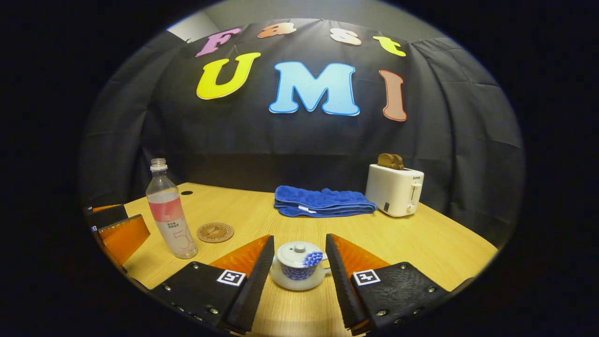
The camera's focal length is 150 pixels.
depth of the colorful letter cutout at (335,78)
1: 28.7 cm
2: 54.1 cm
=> 2
